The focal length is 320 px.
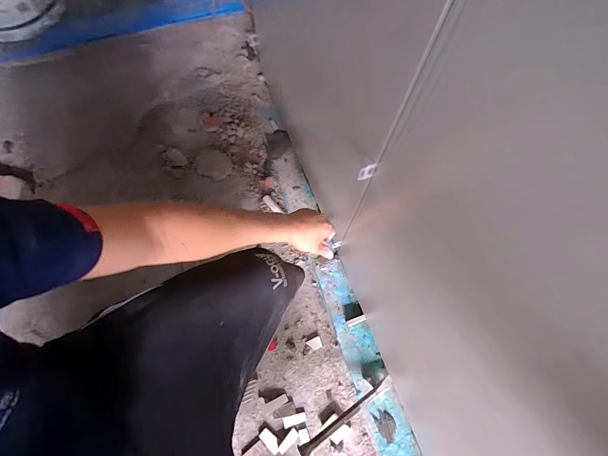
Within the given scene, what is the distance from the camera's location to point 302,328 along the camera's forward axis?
2.499 feet

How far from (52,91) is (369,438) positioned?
1226mm

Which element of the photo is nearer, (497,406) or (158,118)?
(497,406)

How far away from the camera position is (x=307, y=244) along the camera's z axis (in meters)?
0.60

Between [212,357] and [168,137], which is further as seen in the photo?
[168,137]

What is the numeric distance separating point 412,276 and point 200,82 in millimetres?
792

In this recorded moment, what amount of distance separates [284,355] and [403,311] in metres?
0.29

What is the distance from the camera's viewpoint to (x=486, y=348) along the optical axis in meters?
0.65

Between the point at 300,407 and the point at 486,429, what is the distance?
1.223ft

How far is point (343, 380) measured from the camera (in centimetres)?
72.9

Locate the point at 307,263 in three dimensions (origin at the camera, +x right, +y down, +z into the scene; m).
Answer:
(0.009, 0.090, 0.807)

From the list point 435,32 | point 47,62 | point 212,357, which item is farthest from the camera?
point 47,62

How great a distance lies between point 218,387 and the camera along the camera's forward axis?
18.48 inches

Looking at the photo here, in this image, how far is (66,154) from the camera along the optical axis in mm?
902

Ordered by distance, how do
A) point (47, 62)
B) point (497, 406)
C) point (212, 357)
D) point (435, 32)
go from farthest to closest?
point (47, 62) → point (497, 406) → point (212, 357) → point (435, 32)

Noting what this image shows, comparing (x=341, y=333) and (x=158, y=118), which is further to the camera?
(x=158, y=118)

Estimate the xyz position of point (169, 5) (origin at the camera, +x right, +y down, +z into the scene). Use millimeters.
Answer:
(-419, -694, 991)

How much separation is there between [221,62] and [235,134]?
0.24m

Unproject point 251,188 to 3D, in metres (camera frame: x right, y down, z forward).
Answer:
(-0.145, -0.109, 0.883)

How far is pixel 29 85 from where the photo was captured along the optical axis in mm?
897

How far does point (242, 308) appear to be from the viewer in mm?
490

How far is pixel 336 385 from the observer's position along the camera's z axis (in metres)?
0.73

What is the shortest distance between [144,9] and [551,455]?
1.46m
